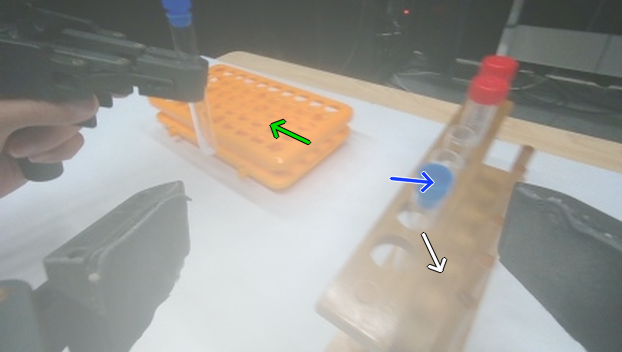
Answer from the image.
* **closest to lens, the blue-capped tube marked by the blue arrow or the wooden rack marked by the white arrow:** the blue-capped tube
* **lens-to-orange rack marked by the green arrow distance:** 33 cm
